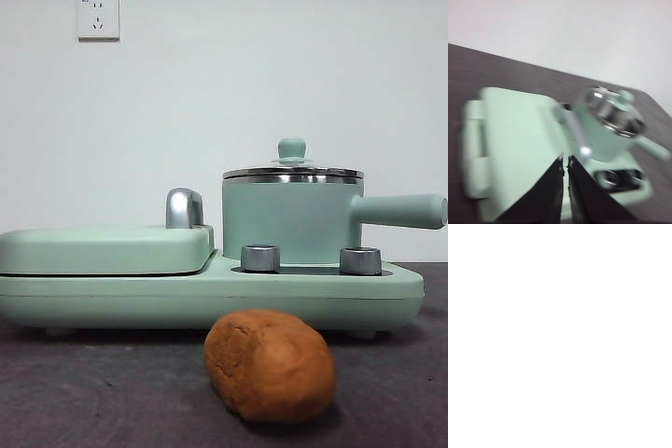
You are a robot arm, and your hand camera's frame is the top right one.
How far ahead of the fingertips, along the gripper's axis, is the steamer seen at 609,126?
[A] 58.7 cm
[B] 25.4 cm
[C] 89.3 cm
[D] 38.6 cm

B

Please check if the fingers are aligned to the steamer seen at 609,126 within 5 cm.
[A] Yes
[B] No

B

